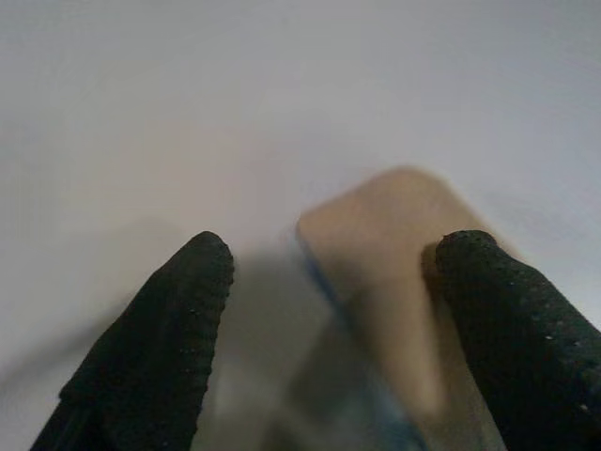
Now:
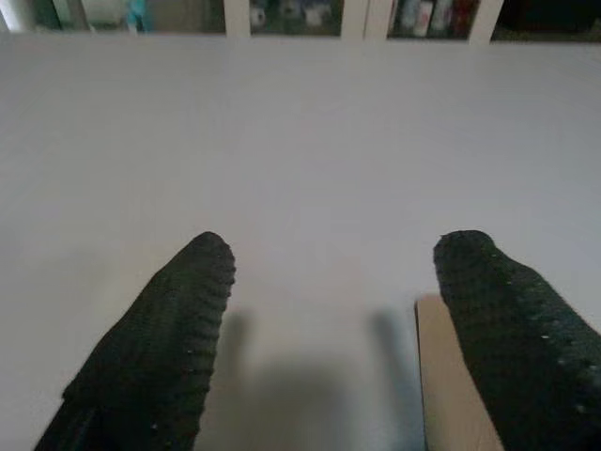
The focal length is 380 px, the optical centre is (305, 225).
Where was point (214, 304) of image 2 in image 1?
on the gripper
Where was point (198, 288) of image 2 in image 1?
on the gripper
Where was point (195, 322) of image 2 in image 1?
on the gripper
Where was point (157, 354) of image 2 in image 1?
on the gripper
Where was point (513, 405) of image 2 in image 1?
on the gripper
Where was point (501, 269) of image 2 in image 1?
on the gripper
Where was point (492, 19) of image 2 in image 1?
out of view
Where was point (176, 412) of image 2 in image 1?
on the gripper
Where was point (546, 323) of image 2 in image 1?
on the gripper
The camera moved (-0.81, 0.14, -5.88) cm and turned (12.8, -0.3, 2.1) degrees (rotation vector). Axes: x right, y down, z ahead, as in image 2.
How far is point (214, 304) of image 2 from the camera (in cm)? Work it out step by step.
Match in image 1: it moves with the camera, so can't triangulate
Estimated depth ≈ 8.4 cm
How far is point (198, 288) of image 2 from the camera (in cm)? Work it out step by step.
Match in image 1: it moves with the camera, so can't triangulate
Estimated depth ≈ 7.8 cm
